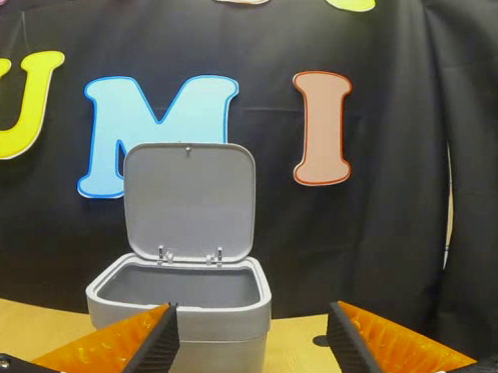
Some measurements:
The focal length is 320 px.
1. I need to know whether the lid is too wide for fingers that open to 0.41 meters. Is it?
No
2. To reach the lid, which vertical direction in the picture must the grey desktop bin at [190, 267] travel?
Up
